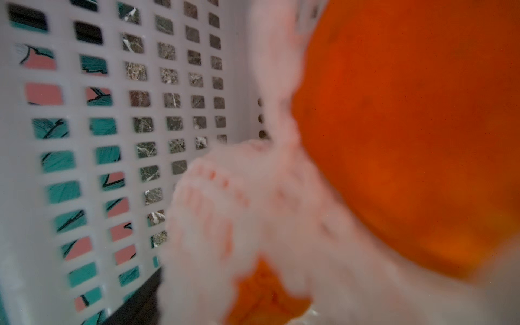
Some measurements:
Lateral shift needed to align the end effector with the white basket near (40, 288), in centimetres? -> 7.7 centimeters left
